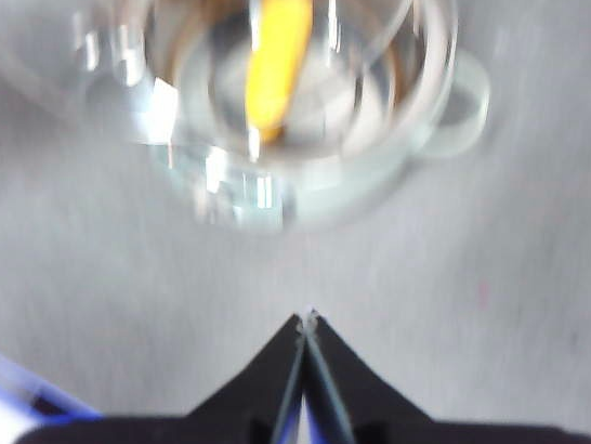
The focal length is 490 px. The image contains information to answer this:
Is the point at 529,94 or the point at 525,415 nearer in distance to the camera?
the point at 525,415

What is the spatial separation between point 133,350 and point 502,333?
32.1 centimetres

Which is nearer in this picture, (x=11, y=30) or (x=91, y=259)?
(x=91, y=259)

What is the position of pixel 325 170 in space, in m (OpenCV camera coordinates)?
(0.020, -0.035, 0.328)

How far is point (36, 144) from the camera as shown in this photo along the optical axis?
1.501ft

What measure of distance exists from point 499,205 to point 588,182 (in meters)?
0.090

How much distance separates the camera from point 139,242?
0.440 meters

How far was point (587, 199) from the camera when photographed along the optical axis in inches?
17.87

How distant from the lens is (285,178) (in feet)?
1.090

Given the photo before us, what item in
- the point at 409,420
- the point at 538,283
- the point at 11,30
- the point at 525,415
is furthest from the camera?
the point at 11,30

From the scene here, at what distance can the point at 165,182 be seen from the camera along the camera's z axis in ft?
1.488

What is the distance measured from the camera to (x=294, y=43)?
1.317 ft

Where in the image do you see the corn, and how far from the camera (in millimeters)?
(277, 54), 396 millimeters

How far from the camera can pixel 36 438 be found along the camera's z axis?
0.180 ft

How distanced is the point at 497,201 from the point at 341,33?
0.210 m

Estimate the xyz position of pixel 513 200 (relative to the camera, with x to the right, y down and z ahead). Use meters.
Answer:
(0.204, -0.020, 0.454)

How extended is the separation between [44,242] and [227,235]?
0.158 metres

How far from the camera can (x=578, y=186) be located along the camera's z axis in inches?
17.99
